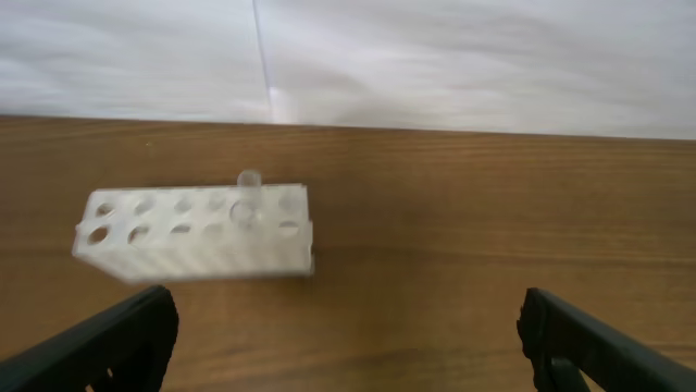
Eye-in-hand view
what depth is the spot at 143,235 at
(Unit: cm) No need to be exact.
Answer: The spot at 143,235 sits about 28 cm away.
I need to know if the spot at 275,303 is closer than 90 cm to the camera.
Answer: yes
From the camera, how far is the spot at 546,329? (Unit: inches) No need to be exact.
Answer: I'd estimate 3 in.
